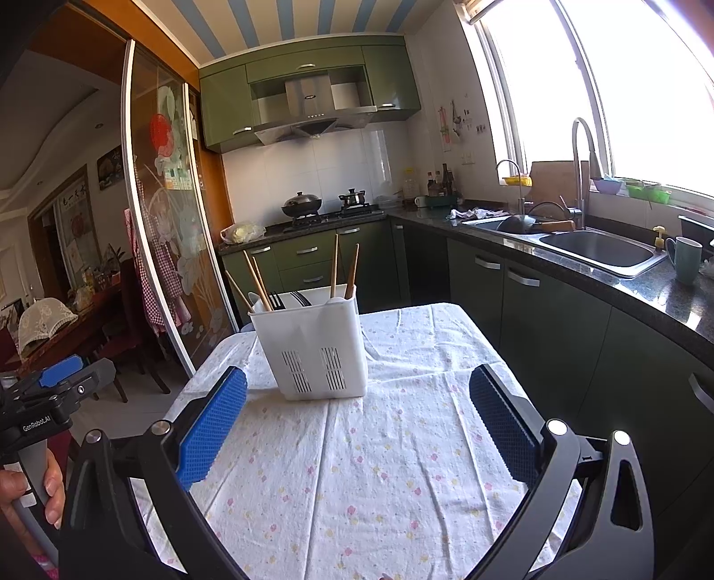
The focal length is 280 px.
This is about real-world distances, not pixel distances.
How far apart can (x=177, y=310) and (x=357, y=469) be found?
1328 mm

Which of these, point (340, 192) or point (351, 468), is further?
point (340, 192)

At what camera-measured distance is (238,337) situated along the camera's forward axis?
650 mm

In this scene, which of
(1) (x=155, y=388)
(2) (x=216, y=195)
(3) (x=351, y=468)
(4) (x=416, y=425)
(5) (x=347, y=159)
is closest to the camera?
(3) (x=351, y=468)

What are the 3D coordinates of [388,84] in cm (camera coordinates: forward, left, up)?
(174.7, -27.8, 170.5)

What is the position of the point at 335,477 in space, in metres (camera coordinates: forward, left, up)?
(0.264, 0.022, -0.209)

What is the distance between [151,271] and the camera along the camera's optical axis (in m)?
0.977

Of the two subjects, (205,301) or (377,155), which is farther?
(377,155)

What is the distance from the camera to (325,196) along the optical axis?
2.377 meters

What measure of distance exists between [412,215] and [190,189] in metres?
1.494

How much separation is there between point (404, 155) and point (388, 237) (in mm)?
995

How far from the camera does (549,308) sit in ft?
1.885

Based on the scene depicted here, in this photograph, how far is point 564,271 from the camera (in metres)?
0.492

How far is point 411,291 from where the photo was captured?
6.039ft

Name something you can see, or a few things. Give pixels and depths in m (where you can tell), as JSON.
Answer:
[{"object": "white plastic utensil holder", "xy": [320, 348], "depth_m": 0.359}, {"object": "wooden chopsticks", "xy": [352, 270]}]

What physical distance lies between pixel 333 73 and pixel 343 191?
1108 mm

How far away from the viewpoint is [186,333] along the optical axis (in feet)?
4.064

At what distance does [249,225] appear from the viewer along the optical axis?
1.937 meters
